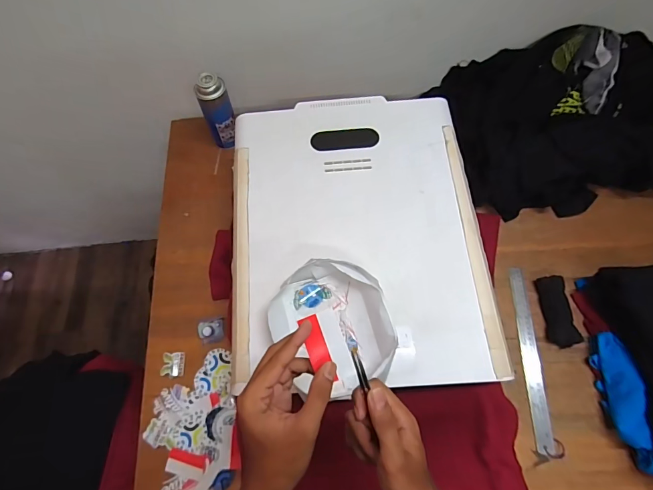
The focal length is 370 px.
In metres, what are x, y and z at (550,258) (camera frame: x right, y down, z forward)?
(0.441, 0.026, 0.770)

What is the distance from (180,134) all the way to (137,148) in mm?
813

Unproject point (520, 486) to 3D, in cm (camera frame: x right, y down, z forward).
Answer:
(30.9, 38.7, 62.2)

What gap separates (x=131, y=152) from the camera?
1565 mm

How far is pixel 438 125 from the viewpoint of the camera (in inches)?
27.22

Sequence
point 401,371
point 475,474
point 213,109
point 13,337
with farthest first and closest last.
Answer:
point 13,337 > point 213,109 > point 475,474 > point 401,371

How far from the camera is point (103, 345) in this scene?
1.46 metres

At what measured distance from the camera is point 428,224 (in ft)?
2.06

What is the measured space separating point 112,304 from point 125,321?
0.318ft

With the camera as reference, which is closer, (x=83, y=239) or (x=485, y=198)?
(x=485, y=198)

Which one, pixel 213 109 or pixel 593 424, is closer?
pixel 593 424

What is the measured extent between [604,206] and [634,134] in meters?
0.15

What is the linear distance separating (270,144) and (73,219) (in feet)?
4.45

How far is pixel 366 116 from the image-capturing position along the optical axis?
697 millimetres

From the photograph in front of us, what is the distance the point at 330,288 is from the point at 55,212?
1547 millimetres

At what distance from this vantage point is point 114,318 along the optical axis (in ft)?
4.97

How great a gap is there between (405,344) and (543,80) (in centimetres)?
63.2

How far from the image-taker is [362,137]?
681 mm

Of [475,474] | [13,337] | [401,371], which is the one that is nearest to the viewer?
[401,371]

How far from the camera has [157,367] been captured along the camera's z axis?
26.67 inches

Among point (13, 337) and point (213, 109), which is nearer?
point (213, 109)

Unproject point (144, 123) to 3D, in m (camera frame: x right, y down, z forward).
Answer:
(-0.778, -0.518, 1.542)

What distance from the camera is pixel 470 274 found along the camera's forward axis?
591mm
